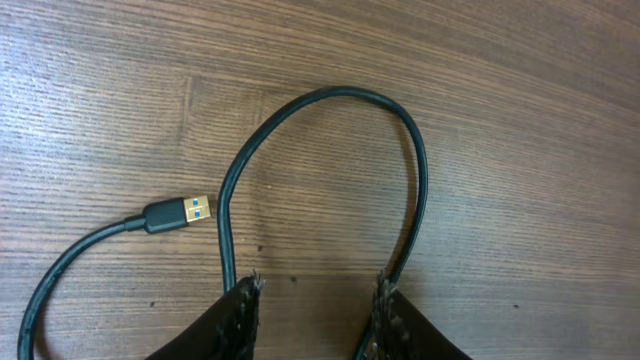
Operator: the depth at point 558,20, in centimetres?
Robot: 24.0
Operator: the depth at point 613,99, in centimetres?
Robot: 26.7
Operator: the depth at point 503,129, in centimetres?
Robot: 23.3
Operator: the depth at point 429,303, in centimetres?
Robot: 22.7
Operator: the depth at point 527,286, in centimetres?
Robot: 25.6
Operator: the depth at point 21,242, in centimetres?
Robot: 14.9
